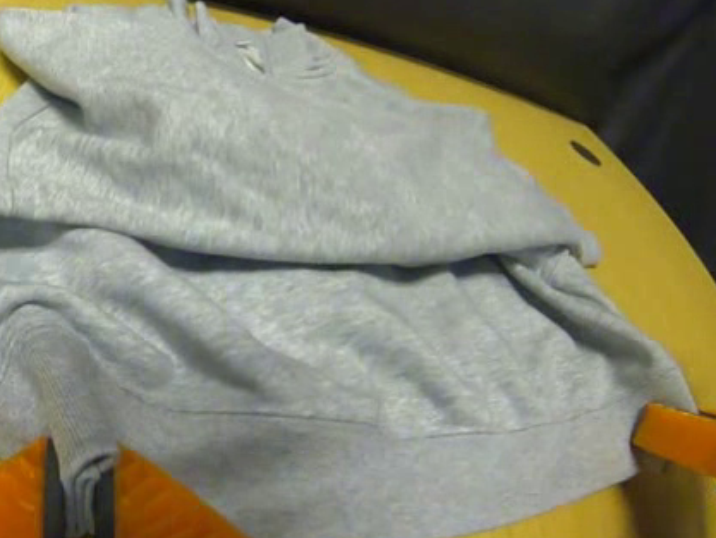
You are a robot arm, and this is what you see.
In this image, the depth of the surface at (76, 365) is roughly 0.147 m.
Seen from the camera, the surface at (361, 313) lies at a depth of 0.231 m.
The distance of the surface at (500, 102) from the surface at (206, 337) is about 0.633 m.
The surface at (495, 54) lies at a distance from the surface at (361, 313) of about 0.566 m.
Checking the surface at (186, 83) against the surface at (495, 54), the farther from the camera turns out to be the surface at (495, 54).
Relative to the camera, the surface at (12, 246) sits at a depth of 0.174 m.
